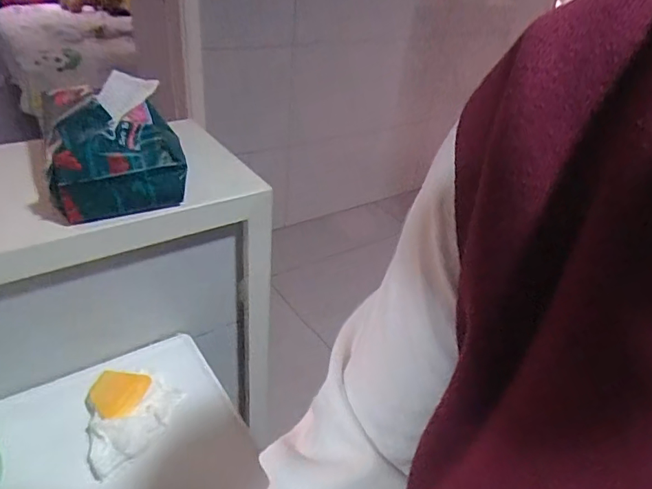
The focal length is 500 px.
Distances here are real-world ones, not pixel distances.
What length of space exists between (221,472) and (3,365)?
0.244 meters

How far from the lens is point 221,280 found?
579mm

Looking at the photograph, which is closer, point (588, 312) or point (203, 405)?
point (588, 312)

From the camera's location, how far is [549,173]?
0.173m

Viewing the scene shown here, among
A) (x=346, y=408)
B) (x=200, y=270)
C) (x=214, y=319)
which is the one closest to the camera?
(x=346, y=408)

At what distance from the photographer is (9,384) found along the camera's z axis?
19.90 inches

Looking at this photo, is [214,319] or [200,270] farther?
[214,319]

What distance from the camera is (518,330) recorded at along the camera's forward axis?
7.09 inches

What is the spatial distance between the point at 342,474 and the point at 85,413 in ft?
1.135

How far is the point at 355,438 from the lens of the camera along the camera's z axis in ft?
0.837

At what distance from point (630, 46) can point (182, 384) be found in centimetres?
48.4

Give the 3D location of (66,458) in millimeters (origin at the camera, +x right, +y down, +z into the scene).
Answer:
(-234, 193, 447)

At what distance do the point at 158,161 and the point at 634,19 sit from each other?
0.382m

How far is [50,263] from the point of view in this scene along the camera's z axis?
42.9 centimetres

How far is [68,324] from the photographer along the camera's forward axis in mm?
507

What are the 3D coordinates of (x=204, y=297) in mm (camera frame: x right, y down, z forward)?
(-142, 61, 580)

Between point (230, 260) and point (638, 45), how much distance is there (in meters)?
0.459

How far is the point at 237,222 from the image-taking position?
0.525 metres

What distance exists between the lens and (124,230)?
460 mm

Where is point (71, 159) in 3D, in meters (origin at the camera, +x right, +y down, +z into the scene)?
(-0.212, -0.071, 0.414)

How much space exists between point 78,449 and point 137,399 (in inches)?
2.54

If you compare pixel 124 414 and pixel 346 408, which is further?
pixel 124 414

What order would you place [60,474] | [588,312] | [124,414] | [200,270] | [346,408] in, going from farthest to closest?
[200,270], [124,414], [60,474], [346,408], [588,312]
